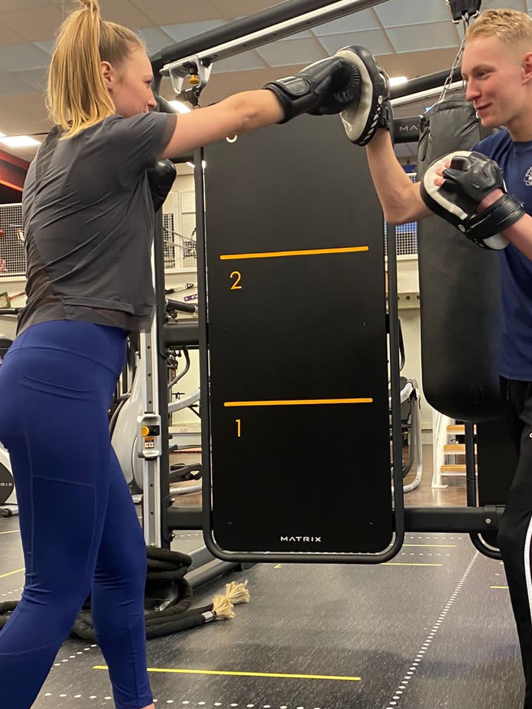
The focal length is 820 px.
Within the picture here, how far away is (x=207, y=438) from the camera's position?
2722mm

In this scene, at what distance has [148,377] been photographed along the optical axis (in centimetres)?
305

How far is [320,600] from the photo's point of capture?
3124 mm

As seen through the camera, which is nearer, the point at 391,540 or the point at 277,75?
the point at 391,540

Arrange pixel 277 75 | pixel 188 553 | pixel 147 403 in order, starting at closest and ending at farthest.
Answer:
1. pixel 147 403
2. pixel 188 553
3. pixel 277 75

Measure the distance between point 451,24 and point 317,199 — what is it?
18.0 ft

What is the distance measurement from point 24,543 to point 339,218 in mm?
1483

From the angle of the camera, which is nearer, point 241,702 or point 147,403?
point 241,702

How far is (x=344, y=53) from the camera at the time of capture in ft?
5.39

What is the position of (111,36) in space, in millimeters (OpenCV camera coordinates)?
(-280, -582, 1531)

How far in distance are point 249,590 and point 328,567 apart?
0.50 m

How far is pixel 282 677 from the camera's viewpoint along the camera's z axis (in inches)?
89.1

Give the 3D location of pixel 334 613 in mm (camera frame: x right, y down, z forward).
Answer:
(248, 927, 2906)

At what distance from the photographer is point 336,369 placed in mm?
2576

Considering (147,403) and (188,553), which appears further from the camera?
(188,553)

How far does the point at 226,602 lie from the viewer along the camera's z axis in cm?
292

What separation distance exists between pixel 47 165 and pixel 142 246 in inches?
8.5

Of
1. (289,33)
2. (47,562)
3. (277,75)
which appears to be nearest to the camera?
(47,562)

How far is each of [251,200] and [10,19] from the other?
5.36 meters

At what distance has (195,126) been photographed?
1.38 meters

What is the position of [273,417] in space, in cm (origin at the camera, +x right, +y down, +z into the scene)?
(3, 20, 265)

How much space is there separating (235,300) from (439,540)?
2196mm

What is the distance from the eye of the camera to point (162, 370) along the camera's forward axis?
9.87ft
